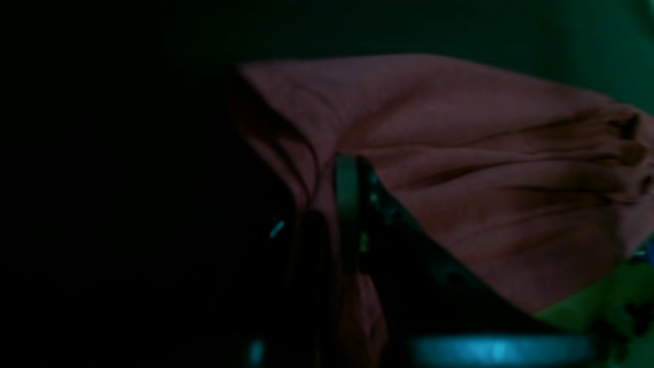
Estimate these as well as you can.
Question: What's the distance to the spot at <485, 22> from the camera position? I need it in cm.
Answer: 20.5

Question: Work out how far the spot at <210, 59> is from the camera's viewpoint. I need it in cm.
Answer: 12.9

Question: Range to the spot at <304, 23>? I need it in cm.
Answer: 14.6

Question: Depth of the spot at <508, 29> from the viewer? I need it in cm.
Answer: 21.6

